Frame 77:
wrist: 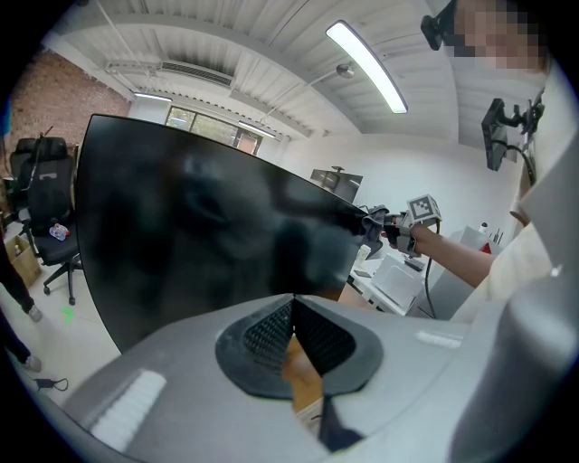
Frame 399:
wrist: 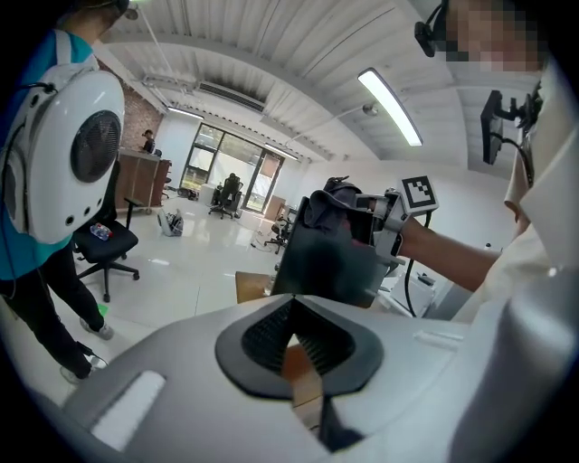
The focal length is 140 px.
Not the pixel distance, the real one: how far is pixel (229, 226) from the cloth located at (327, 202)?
3227 mm
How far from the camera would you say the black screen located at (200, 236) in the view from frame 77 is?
149 mm
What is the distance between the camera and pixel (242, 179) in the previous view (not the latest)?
159 mm
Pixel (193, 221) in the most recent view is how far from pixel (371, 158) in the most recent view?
4141 mm
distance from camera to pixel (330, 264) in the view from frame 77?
332 mm
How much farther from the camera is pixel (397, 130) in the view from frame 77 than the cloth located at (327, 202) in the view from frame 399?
1397 mm
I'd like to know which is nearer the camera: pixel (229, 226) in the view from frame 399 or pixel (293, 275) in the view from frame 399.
pixel (293, 275) in the view from frame 399
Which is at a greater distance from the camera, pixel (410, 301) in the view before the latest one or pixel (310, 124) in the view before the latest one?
pixel (310, 124) in the view before the latest one
